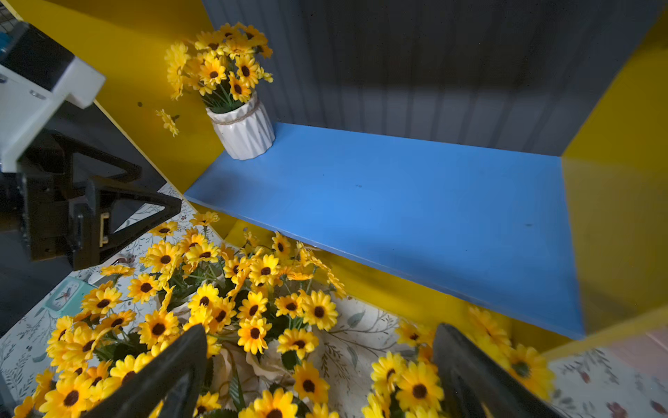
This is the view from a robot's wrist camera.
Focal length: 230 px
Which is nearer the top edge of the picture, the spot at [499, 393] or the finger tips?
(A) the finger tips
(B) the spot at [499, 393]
A
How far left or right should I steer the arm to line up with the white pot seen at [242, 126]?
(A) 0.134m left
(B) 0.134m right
A
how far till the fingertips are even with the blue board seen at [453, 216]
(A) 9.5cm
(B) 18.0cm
B
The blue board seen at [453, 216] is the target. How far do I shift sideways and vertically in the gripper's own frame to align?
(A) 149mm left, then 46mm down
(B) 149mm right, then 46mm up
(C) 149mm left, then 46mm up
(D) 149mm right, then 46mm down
D
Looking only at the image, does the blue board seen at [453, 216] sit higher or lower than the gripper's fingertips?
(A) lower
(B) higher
B
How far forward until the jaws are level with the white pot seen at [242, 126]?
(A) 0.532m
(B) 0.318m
B
